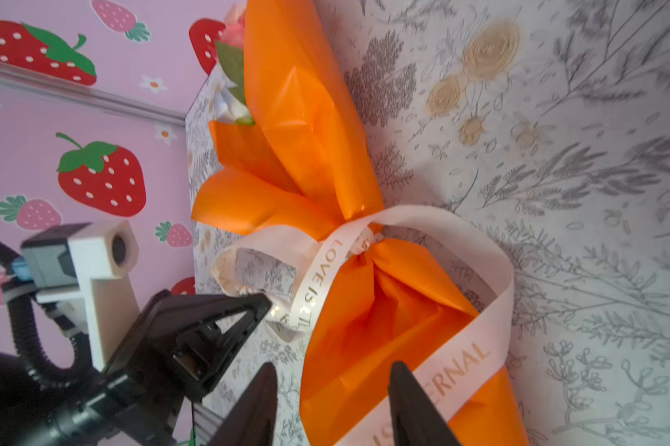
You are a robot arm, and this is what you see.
Distance from the end of the fingers to the knot @ (363,243), please.
Options: 9 in | 17 in | 5 in | 3 in
5 in

